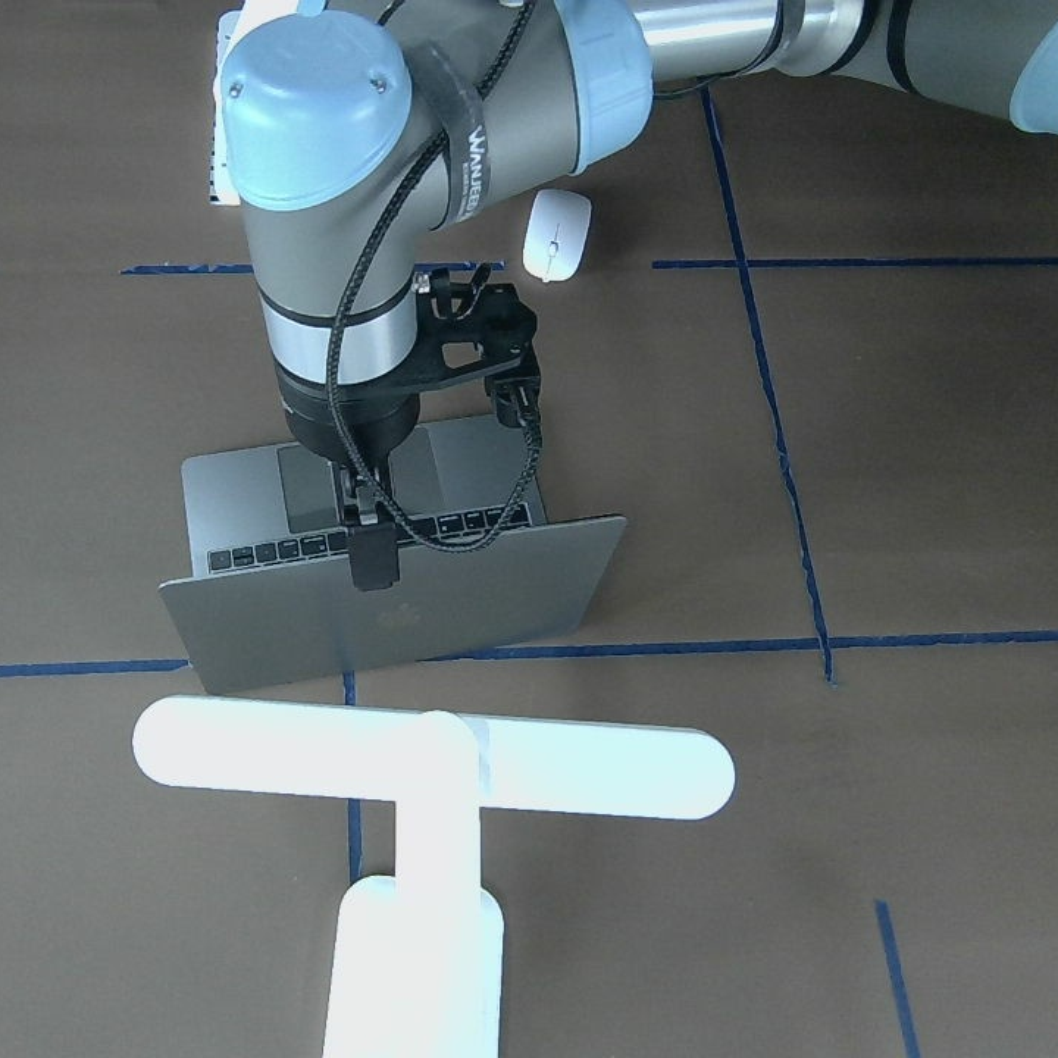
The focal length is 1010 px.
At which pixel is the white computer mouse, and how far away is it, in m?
(559, 219), 1.007 m
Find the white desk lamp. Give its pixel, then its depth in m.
(416, 949), 0.423 m
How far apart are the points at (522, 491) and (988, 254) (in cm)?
57.6
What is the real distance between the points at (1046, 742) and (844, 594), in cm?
19.5
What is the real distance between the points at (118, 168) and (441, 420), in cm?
44.1
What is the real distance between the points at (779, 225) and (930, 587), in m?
0.408
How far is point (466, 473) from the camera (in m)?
0.897
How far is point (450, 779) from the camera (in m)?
0.448
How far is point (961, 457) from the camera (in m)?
0.938
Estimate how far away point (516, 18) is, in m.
0.435
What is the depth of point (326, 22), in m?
0.403
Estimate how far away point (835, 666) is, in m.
0.851
